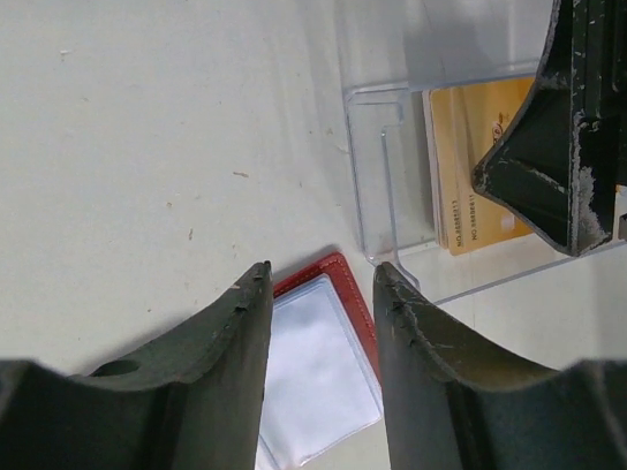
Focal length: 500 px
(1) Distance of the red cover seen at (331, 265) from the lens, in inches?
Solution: 10.4 in
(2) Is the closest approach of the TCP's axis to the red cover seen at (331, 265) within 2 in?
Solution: no
